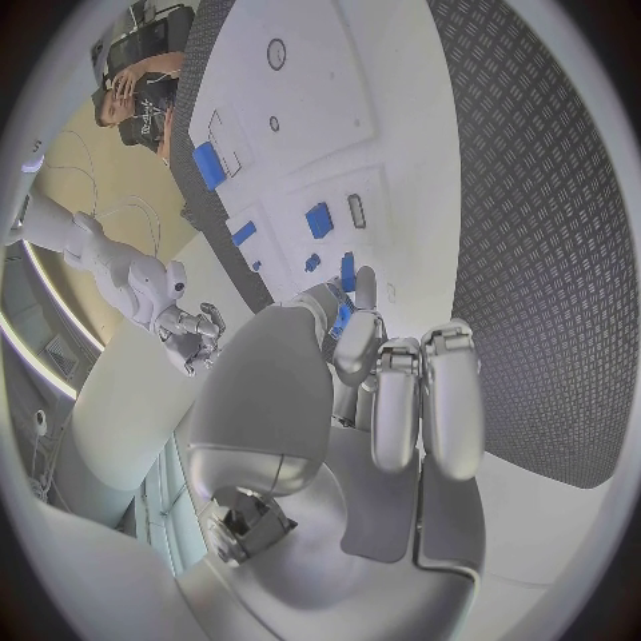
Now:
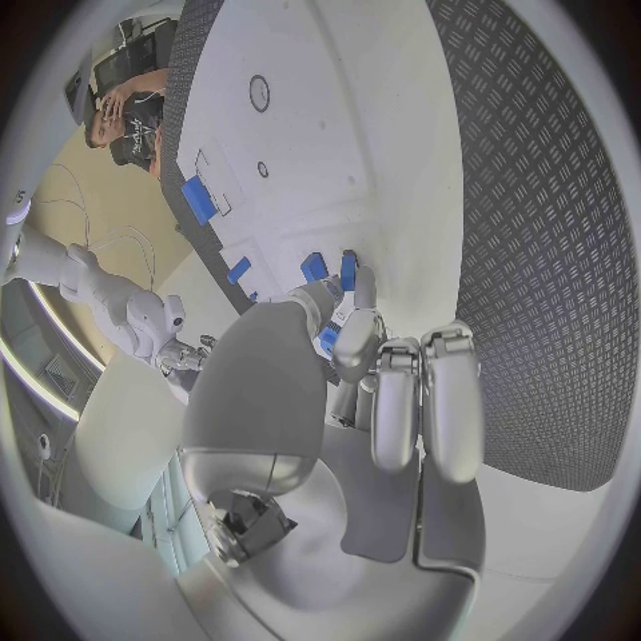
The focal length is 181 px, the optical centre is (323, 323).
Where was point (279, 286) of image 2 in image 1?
[283, 253]
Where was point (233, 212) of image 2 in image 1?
[241, 173]
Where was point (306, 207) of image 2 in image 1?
[313, 157]
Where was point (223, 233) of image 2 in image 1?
[230, 200]
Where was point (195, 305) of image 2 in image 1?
[198, 286]
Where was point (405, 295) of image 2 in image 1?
[408, 244]
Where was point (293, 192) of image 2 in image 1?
[301, 143]
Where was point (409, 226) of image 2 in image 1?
[411, 167]
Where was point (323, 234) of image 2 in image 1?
[329, 183]
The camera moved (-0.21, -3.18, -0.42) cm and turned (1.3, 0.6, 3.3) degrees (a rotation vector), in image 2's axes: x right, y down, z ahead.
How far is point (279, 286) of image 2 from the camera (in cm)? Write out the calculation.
Match in image 1: (283, 253)
Lens distortion: too large to triangulate
Depth by eye ≈ 25.8 cm
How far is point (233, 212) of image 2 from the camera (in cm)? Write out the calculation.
Match in image 1: (241, 173)
Lens distortion: too large to triangulate
Depth by eye ≈ 21.1 cm
